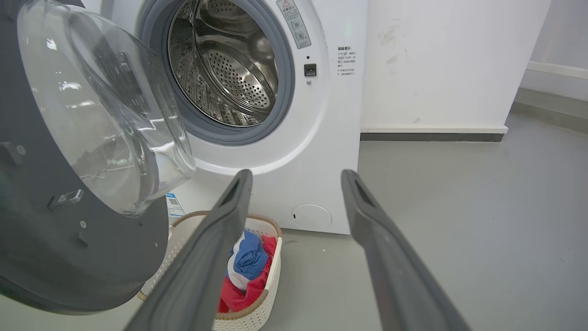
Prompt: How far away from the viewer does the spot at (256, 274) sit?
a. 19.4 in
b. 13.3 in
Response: a

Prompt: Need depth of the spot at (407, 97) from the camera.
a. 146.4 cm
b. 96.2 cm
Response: b

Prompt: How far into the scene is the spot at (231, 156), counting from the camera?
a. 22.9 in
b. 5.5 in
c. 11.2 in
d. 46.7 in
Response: a

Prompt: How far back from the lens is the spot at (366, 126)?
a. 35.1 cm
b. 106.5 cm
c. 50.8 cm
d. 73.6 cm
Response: b

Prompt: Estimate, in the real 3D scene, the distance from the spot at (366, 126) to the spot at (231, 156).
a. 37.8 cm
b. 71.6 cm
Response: b

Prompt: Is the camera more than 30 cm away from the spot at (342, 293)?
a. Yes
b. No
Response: a

